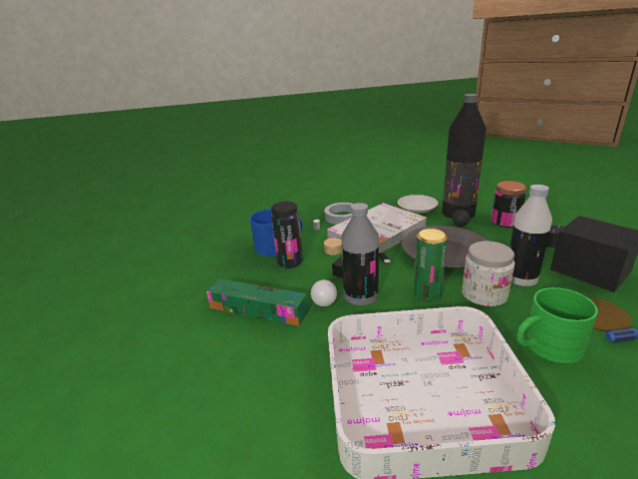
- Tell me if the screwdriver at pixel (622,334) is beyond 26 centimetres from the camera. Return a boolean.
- True
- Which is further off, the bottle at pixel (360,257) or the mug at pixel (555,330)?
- The bottle
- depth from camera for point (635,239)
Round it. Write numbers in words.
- Seventy-five centimetres
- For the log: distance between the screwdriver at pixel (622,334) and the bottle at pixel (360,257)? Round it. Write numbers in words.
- Forty-three centimetres
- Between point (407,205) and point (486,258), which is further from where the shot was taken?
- Point (407,205)
